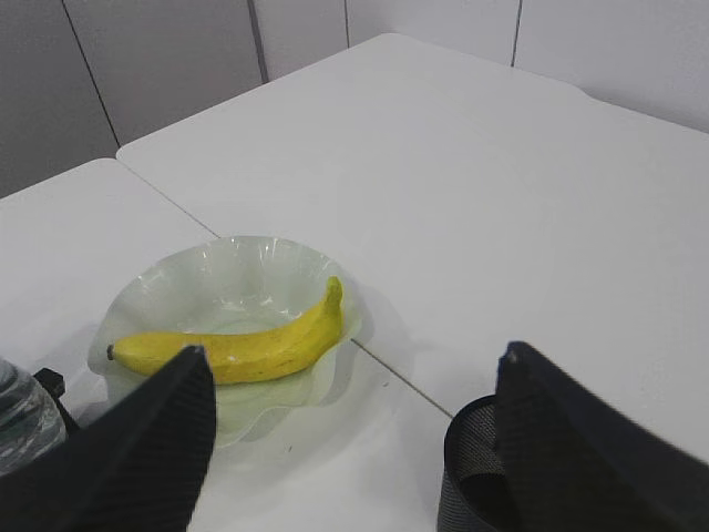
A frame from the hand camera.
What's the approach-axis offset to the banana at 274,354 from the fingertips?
27.5 cm
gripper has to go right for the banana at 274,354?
nope
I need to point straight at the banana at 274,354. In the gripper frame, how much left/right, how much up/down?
left by 6.0 cm, down by 19.6 cm
